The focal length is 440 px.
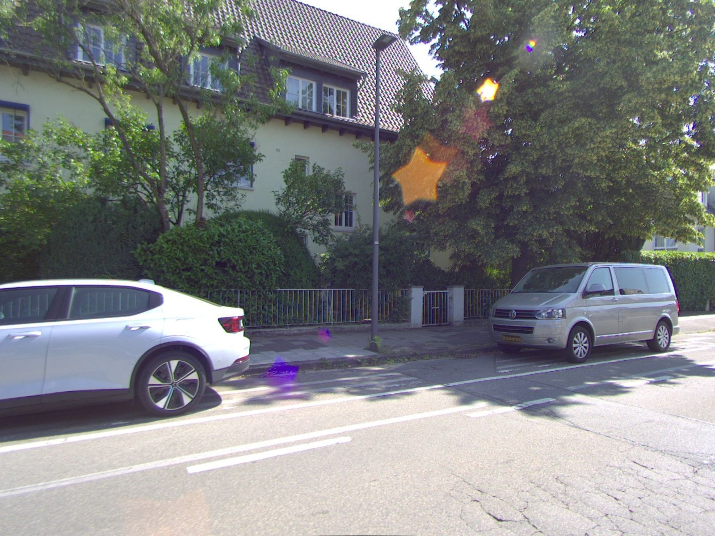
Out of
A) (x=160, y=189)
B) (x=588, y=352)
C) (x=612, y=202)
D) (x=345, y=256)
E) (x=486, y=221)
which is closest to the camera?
(x=588, y=352)

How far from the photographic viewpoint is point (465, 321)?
44.7ft

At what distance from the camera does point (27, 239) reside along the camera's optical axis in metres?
8.72

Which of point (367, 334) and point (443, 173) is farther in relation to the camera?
point (443, 173)

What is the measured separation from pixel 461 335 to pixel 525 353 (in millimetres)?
2089

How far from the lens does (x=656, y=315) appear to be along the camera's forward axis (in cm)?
1009

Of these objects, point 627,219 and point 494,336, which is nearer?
point 494,336

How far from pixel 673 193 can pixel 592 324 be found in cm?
965

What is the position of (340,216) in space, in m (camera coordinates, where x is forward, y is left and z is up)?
(18.36, 0.70, 2.05)

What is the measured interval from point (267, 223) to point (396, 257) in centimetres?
364

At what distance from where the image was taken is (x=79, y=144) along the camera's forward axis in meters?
11.2

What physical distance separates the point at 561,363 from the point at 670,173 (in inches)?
460

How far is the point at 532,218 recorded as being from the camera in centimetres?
1247

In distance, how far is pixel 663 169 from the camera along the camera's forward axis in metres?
13.3

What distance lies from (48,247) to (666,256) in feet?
74.7

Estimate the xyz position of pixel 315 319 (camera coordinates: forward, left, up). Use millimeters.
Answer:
(11408, 1081, -1283)

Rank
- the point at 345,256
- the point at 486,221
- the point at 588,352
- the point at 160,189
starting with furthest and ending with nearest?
the point at 486,221, the point at 345,256, the point at 160,189, the point at 588,352

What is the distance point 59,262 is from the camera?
8.74m

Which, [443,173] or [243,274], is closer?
[243,274]

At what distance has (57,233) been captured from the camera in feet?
28.9

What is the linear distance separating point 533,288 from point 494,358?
168 centimetres

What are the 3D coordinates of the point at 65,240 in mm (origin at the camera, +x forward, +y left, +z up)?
(8780, 5741, 511)

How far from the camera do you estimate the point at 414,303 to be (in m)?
12.7
